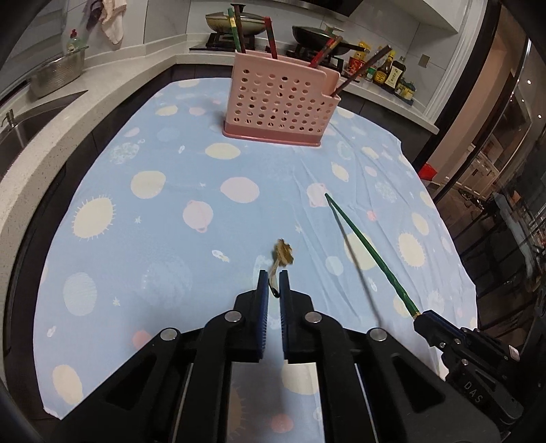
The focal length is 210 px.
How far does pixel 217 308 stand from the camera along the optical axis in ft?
0.557

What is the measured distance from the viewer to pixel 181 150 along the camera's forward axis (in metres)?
0.280

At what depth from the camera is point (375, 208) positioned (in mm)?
307

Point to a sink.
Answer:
(30,119)

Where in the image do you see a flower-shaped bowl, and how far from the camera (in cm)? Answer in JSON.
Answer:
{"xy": [283, 254], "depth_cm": 21.4}

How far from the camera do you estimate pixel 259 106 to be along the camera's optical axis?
291mm

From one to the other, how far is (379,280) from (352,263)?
1.69 inches

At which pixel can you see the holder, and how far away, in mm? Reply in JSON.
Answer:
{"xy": [280, 102], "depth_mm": 288}

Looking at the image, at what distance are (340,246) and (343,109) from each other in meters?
0.474

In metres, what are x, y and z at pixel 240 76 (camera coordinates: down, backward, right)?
(-0.208, -0.248, -0.048)

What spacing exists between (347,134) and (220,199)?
1.208 feet

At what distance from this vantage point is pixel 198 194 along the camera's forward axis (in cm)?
23.9

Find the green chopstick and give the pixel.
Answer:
[382,267]

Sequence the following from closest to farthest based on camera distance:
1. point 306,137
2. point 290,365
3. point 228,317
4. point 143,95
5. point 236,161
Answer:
point 228,317 < point 290,365 < point 236,161 < point 306,137 < point 143,95

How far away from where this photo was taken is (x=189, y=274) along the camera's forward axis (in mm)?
182

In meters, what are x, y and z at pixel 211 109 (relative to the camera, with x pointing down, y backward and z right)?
(-0.228, -0.372, -0.127)

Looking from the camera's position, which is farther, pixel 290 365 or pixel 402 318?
pixel 402 318

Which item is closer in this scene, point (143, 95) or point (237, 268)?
point (237, 268)

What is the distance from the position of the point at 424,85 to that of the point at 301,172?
1293mm

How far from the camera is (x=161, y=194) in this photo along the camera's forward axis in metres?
0.226

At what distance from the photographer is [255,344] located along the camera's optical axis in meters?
0.068
